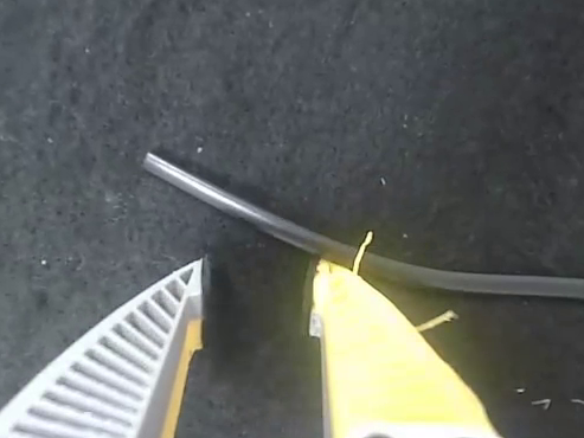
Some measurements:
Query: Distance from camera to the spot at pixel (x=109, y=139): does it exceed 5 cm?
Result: yes
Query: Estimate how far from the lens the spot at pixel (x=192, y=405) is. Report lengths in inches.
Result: 5 in from the camera.
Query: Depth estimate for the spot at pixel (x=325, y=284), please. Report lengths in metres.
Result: The camera is 0.11 m from the spot at pixel (x=325, y=284).
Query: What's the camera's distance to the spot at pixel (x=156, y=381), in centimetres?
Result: It's 9 cm away.
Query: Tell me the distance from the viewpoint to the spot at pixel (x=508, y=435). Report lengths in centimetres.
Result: About 13 cm from the camera.
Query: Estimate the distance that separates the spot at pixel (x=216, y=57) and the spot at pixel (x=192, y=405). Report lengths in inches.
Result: ~3 in
